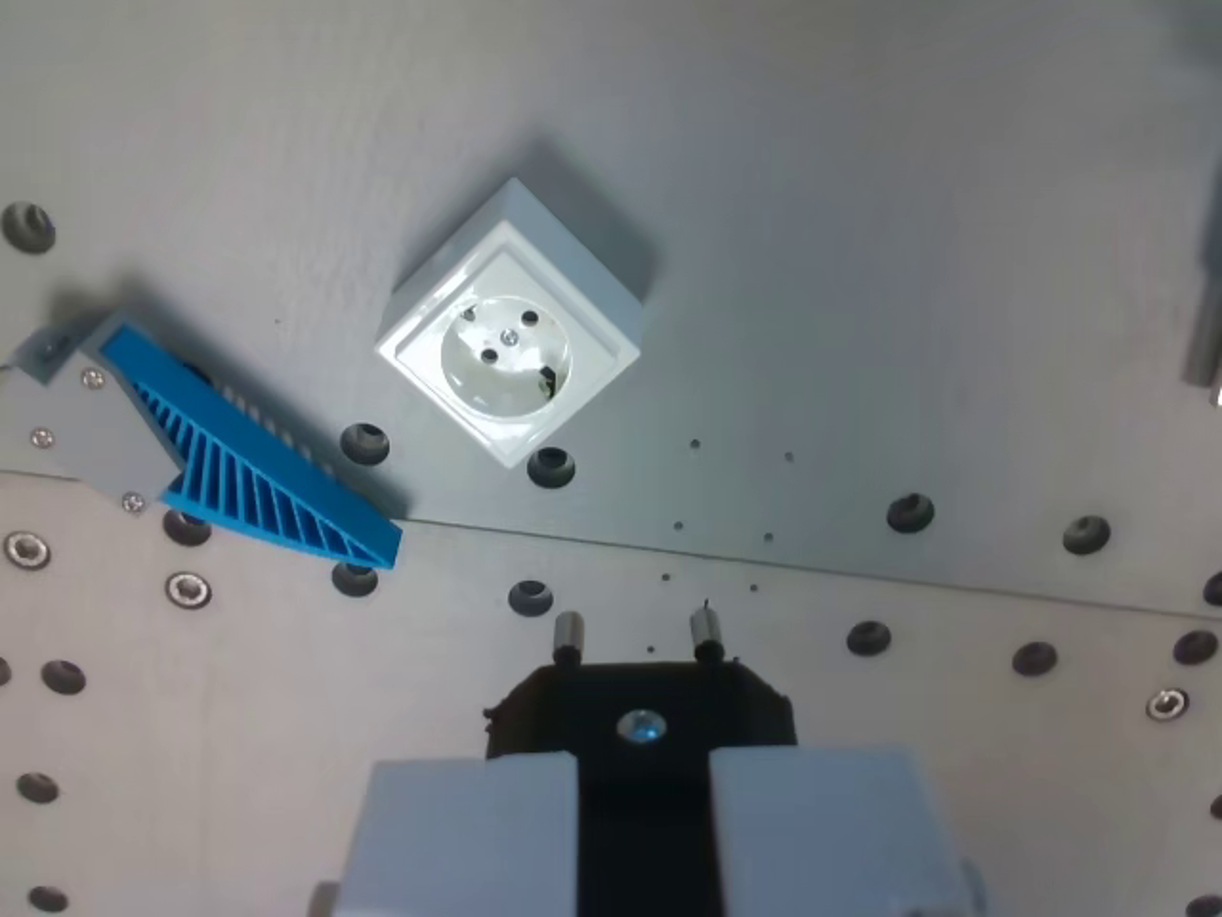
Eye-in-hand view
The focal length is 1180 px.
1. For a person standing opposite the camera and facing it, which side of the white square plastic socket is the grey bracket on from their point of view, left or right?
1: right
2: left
1
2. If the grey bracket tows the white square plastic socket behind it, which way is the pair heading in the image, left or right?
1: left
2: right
1
